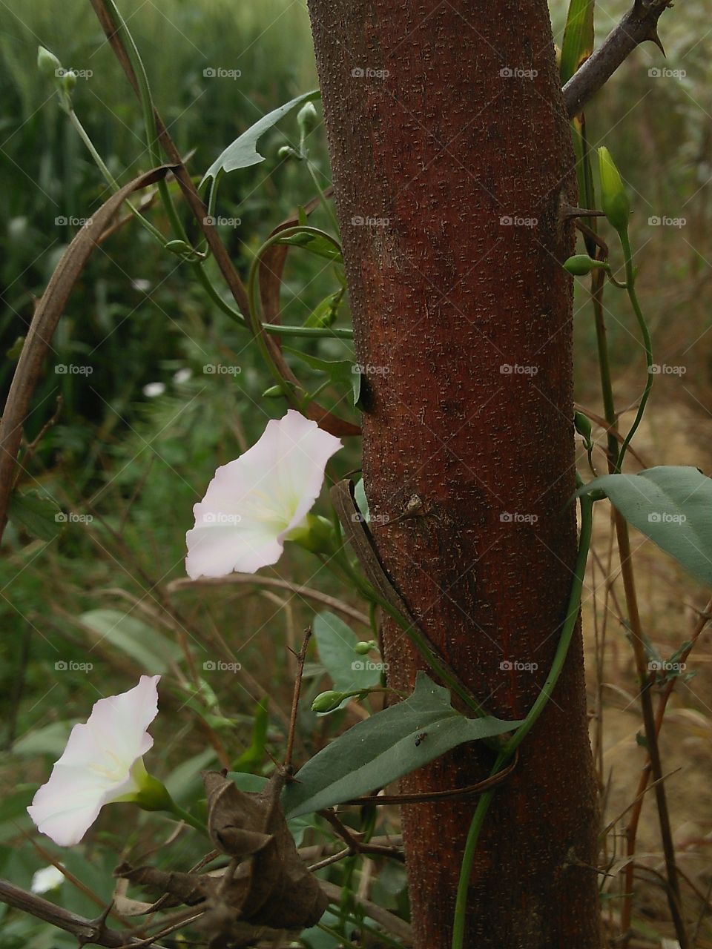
Question: depth of the arrow-shaped leaf at <386, 748>
(Unit: inches)
Answer: 9.8

Question: depth of the brown stem at <297, 700>
(Unit: inches)
Answer: 8.9

Question: depth of the white bindweed flower at <100, 765>
(Unit: inches)
Answer: 10.6

